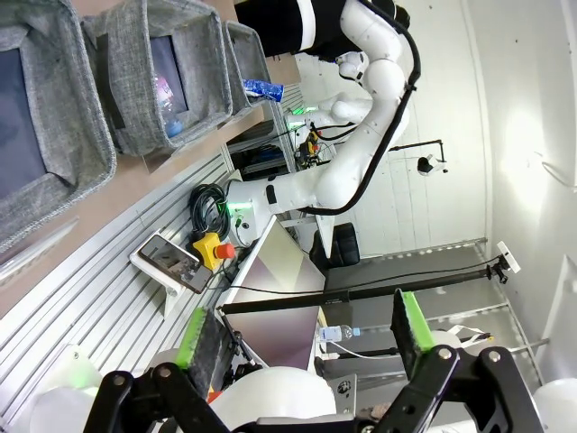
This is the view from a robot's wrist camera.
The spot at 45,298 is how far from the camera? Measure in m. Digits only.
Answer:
0.374
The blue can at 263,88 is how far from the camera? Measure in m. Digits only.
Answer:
0.827
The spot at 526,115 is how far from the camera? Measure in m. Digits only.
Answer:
2.066
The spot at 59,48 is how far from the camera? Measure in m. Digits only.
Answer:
0.263
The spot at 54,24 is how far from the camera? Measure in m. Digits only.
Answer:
0.242
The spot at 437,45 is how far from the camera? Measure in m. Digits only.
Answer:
2.779
